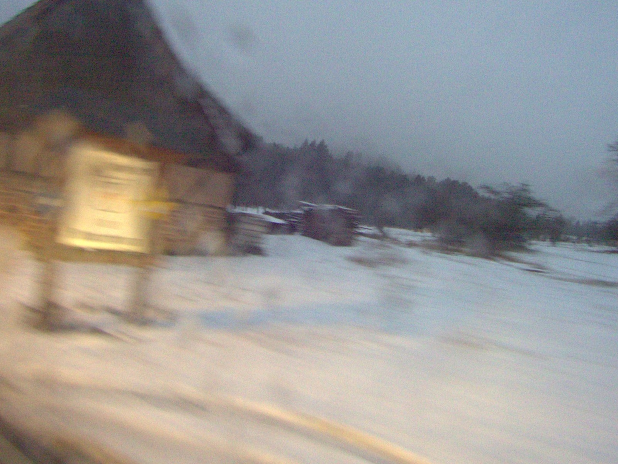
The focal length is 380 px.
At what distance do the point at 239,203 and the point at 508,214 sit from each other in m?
30.4

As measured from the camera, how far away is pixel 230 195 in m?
12.5

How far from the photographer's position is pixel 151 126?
16.4 feet

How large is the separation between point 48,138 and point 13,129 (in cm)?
801

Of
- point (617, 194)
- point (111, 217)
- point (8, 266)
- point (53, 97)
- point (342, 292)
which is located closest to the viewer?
point (53, 97)

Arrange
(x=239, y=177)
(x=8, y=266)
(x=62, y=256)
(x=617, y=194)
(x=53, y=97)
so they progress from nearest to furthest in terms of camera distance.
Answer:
(x=53, y=97) < (x=62, y=256) < (x=8, y=266) < (x=239, y=177) < (x=617, y=194)

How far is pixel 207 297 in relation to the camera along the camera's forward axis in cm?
659

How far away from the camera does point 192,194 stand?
12069 mm

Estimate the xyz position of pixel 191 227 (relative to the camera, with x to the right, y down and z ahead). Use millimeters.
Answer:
(-3785, -130, 12139)

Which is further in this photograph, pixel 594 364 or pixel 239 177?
pixel 239 177

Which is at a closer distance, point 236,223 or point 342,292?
point 342,292

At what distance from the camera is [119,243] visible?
5054 millimetres

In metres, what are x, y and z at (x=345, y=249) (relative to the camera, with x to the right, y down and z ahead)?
(1.61, 0.78, 17.07)

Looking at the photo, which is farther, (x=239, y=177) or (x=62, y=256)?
(x=239, y=177)

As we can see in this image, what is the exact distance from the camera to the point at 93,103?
4.61 meters

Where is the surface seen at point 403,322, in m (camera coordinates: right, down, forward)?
(1.35, 1.26, 5.51)

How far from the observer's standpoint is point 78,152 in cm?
463

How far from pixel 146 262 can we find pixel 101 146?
155cm

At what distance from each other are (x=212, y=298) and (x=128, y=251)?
1.88 m

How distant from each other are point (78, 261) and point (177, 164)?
1761 mm

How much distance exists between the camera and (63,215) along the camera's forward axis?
4.51m

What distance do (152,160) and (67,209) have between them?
3.98 ft

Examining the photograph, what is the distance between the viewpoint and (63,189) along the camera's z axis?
450 cm
